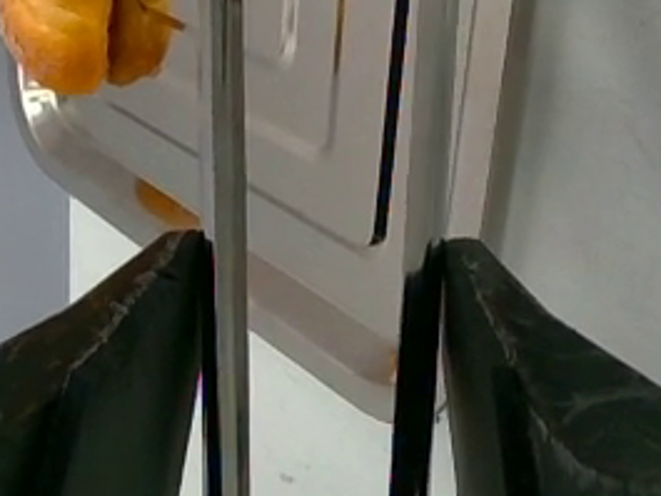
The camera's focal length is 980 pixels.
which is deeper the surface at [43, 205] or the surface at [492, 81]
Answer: The surface at [43, 205].
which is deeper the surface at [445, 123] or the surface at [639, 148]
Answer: The surface at [445, 123].
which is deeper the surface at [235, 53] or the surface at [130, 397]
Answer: The surface at [235, 53].
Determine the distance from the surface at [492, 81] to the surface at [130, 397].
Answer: 15 centimetres.
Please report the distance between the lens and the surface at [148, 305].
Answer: 11 centimetres.
